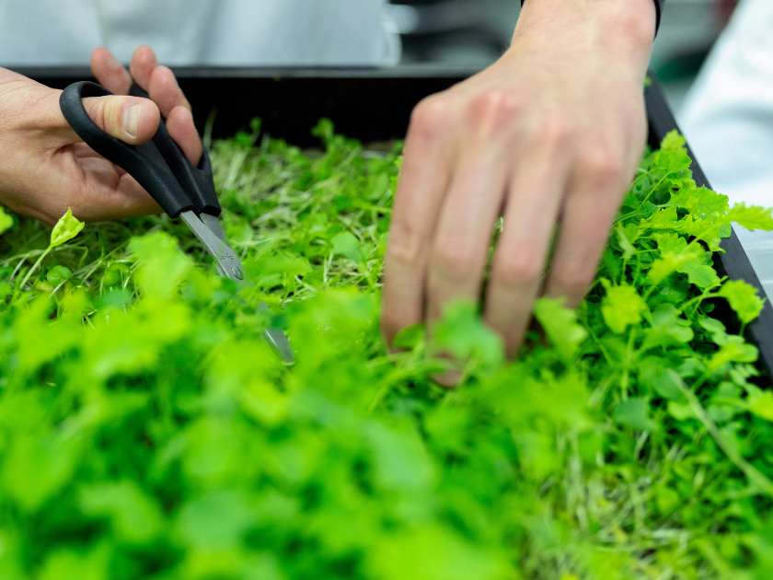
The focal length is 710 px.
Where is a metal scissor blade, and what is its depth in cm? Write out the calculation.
Pixel: (232, 271)
Endpoints: (190, 211), (293, 363)
Size in pixels = √((293 − 190)² + (363 − 211)²) = 184 px
Actual size ≈ 8.8 cm
Depth = focal length × actual size / size in pixels = 710 × 8.8 / 184 = 34.0 cm
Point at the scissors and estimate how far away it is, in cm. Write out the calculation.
Pixel: (167, 184)
Endpoints: (76, 83), (293, 361)
Size in pixels = √((293 − 76)² + (361 − 83)²) = 353 px
Actual size ≈ 17.2 cm
Depth = focal length × actual size / size in pixels = 710 × 17.2 / 353 = 34.6 cm
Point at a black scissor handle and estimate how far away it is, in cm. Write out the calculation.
Pixel: (126, 153)
Endpoints: (62, 92), (190, 209)
Size in pixels = √((190 − 62)² + (209 − 92)²) = 173 px
Actual size ≈ 8.4 cm
Depth = focal length × actual size / size in pixels = 710 × 8.4 / 173 = 34.5 cm
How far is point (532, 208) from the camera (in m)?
0.255
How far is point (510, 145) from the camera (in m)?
0.258
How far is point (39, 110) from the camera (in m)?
0.346
